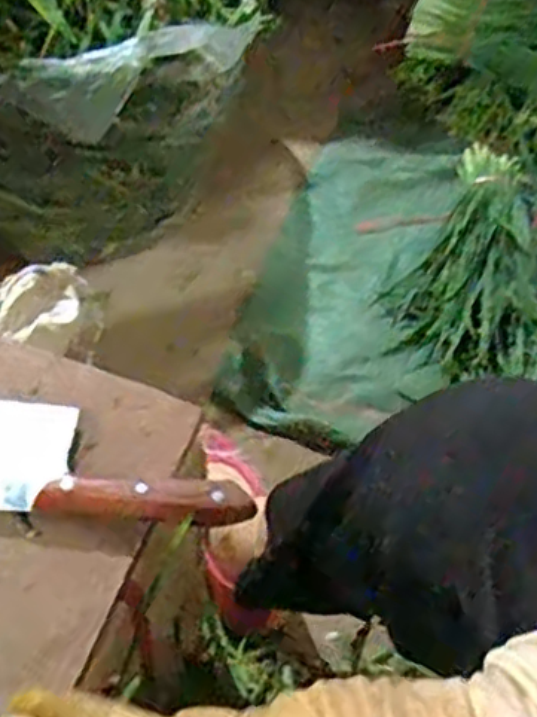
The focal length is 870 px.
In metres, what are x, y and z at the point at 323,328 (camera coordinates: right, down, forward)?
(0.071, -0.040, 1.138)

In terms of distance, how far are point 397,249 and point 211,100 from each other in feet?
1.105

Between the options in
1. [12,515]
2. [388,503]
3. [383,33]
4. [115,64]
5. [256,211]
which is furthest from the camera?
[383,33]

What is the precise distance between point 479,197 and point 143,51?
1.846 feet

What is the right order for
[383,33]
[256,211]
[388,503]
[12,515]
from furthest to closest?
[383,33] > [256,211] > [388,503] > [12,515]

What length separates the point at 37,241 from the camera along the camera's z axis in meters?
1.129

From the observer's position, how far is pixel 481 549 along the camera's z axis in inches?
20.29

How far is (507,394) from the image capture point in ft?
1.594

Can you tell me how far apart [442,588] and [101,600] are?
20.5 centimetres

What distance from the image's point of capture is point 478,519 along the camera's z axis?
0.512 m

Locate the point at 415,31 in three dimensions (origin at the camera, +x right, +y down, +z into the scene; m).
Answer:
(0.245, -0.545, 1.460)

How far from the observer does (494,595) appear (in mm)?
517

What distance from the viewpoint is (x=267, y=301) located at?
45.17 inches

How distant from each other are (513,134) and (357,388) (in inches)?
24.82

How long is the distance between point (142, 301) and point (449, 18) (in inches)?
30.48

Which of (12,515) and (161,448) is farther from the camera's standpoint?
(161,448)

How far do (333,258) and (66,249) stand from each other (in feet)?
1.198

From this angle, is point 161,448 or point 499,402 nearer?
point 499,402

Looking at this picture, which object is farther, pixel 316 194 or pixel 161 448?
pixel 316 194

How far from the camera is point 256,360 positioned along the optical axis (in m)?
1.041

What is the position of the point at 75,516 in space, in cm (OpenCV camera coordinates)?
(-10.8, 8.8, 48.3)

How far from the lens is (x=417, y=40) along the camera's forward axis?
1.459m

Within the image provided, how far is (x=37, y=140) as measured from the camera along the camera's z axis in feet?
3.427
